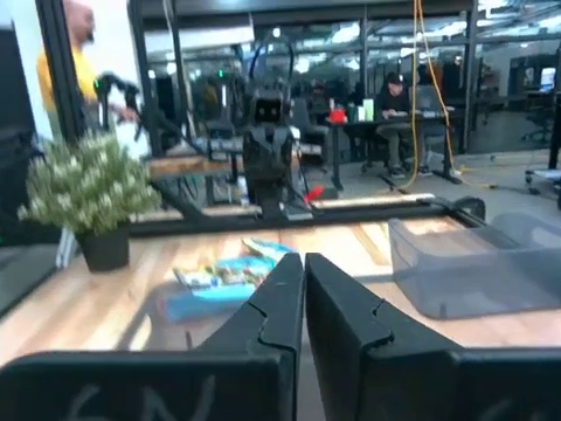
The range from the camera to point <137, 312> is 485 millimeters.
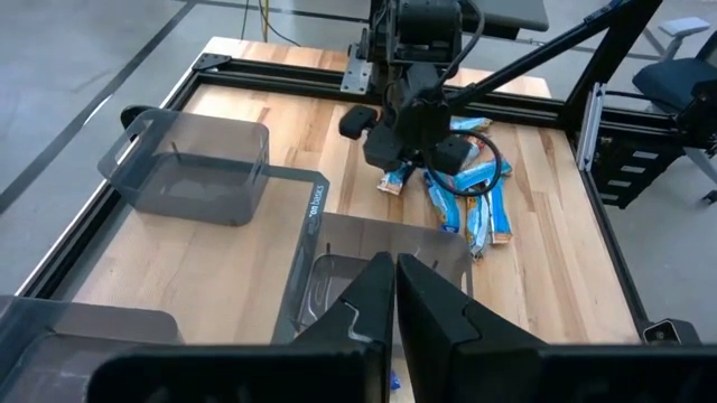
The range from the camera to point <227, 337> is 415 millimeters.
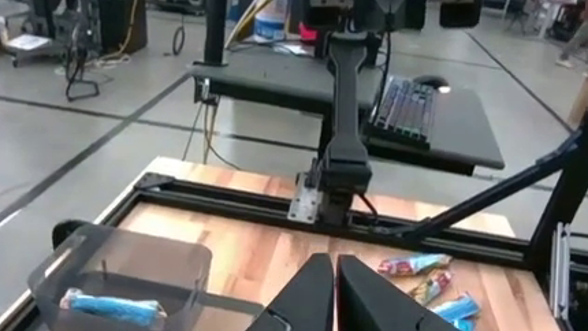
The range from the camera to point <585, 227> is 2526 millimeters.
